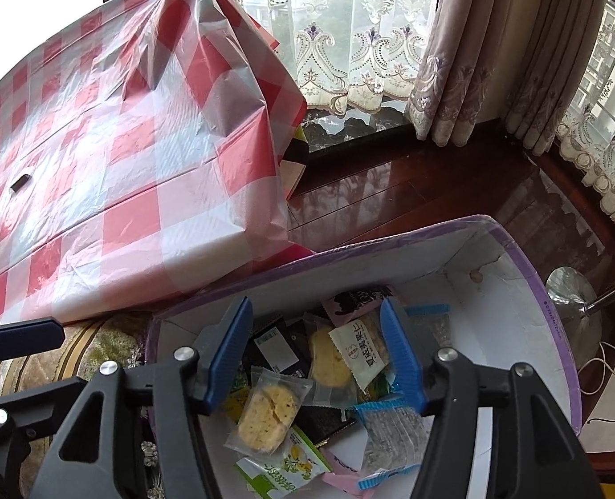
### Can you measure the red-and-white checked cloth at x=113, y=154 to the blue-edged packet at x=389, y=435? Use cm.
38.2 cm

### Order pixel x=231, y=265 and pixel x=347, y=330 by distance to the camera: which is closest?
pixel x=231, y=265

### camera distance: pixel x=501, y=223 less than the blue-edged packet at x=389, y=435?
no

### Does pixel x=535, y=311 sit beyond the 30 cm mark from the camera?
no

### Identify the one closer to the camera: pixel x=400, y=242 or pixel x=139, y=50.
pixel x=400, y=242

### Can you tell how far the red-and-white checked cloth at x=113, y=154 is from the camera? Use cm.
22.4 cm

